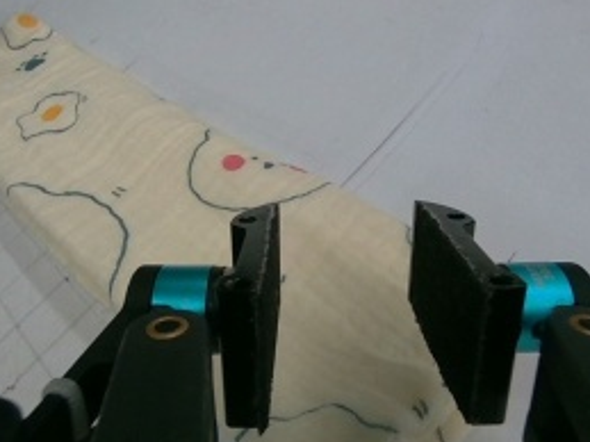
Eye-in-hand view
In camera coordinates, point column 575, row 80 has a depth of 17.0 cm.
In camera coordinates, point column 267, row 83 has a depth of 21.4 cm.
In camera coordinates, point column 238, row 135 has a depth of 20.0 cm.
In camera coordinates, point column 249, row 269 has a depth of 7.5 cm.
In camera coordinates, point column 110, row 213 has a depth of 16.3 cm.
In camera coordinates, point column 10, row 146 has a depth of 19.7 cm.
